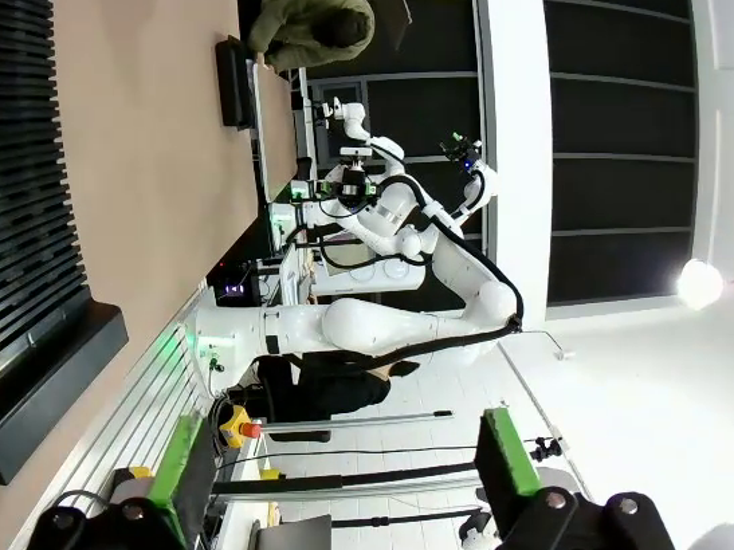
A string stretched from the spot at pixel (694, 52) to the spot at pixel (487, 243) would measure 11.9 feet.
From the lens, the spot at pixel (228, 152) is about 2.9 feet away.
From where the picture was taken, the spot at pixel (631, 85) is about 15.5 feet away.
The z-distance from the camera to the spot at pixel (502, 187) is 16.0 feet.
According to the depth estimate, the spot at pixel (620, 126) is 16.1 feet from the camera.
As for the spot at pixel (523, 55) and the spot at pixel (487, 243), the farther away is the spot at pixel (487, 243).
